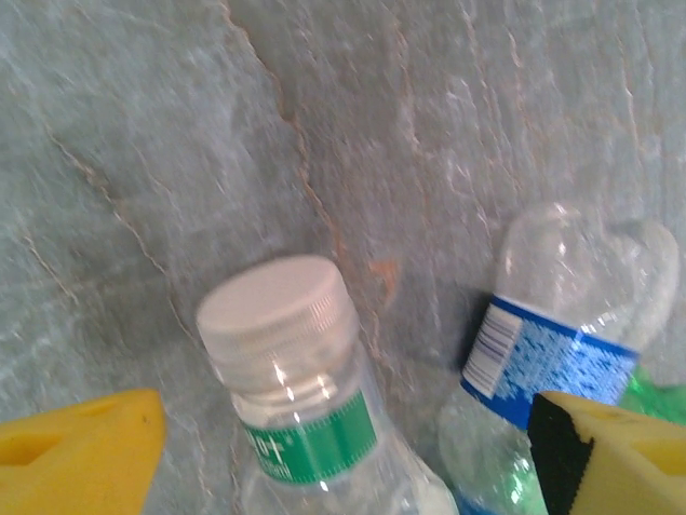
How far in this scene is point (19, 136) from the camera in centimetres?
10.2

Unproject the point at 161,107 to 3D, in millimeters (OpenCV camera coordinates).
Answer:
(-51, -42, 117)

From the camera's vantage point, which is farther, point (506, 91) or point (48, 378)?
point (506, 91)

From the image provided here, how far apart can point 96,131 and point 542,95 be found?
0.588 ft

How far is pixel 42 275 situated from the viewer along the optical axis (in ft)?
0.36

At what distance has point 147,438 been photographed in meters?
0.09

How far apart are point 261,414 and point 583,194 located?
7.82 inches

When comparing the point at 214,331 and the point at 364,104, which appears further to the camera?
the point at 364,104

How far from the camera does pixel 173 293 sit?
0.13 metres

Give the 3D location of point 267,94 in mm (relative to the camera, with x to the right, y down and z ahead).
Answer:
(-23, -50, 131)

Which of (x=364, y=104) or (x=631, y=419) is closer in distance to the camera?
(x=631, y=419)

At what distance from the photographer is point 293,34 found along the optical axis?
0.13 meters

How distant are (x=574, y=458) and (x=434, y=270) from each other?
107mm

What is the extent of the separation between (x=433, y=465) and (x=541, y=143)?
15.9cm

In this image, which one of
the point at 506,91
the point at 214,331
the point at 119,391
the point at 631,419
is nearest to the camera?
the point at 631,419

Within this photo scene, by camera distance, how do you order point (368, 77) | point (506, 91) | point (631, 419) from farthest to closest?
point (506, 91) > point (368, 77) > point (631, 419)

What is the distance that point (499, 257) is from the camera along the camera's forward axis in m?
0.20

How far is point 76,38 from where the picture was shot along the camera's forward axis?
0.10m

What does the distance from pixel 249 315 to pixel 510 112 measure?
0.15m

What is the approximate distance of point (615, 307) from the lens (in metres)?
0.15

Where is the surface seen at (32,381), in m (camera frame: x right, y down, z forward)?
(-0.084, 0.034, 0.113)

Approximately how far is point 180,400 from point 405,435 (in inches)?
3.99

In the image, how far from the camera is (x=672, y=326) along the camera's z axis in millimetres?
299
